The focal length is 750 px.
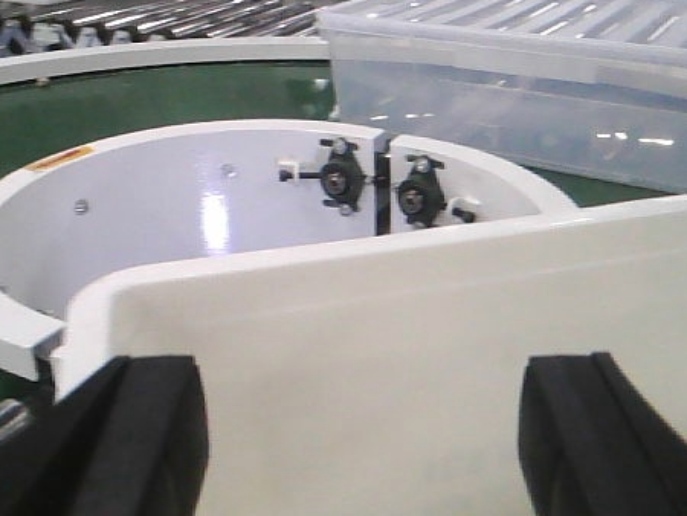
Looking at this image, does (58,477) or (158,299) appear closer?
(58,477)

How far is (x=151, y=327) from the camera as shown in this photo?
28.9 centimetres

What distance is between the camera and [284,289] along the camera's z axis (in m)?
0.298

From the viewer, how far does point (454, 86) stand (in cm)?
99.4

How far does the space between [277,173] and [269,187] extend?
0.022m

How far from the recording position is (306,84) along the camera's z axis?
1375 mm

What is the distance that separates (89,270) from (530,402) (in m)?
0.896

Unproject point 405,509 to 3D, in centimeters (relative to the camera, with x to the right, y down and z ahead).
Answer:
(2.9, 11.8, 36.5)

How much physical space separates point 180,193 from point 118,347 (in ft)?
2.571

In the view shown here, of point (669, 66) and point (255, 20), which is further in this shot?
point (255, 20)

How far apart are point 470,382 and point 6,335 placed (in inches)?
15.65

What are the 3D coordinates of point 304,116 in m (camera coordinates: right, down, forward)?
(-0.063, -0.228, 1.207)

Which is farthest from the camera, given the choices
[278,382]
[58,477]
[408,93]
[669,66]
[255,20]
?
[255,20]

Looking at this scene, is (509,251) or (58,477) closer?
(58,477)

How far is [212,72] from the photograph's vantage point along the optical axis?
4.751 feet

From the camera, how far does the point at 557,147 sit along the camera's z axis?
3.135 ft

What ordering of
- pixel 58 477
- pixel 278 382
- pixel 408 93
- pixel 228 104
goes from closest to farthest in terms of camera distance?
pixel 58 477
pixel 278 382
pixel 408 93
pixel 228 104

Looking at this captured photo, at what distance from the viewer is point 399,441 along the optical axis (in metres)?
0.345

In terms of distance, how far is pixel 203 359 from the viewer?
301 millimetres

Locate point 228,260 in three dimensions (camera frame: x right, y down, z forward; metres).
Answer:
(-0.045, 0.001, 0.300)

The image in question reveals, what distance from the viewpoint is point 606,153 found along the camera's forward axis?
92.3cm

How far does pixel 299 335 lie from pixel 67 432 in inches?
8.24

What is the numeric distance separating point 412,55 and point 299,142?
19.3 centimetres
